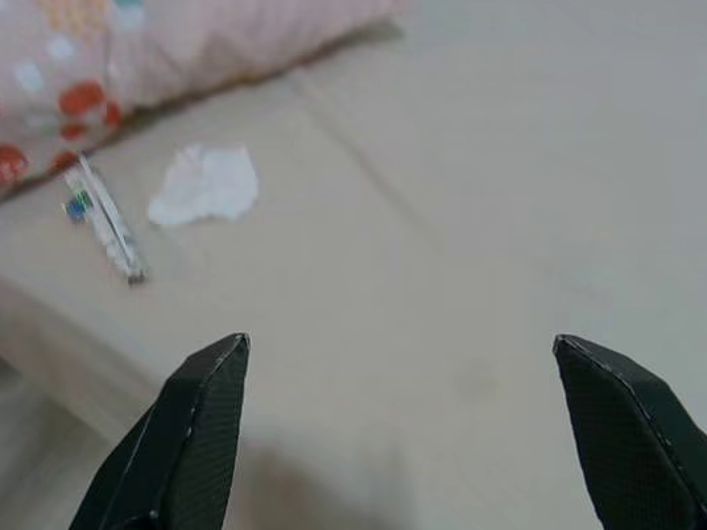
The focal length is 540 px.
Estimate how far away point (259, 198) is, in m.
0.493
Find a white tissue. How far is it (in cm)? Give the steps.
Pixel: (209, 182)
Edge pixels: (162, 187), (257, 177)
Apparent span = √((257 - 162)² + (187 - 177)²) = 96 px
Actual span ≈ 8.6 cm
Depth = focal length × actual span / apparent span = 540 × 8.6 / 96 = 48.4 cm
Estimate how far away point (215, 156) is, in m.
0.520
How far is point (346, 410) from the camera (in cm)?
38.2
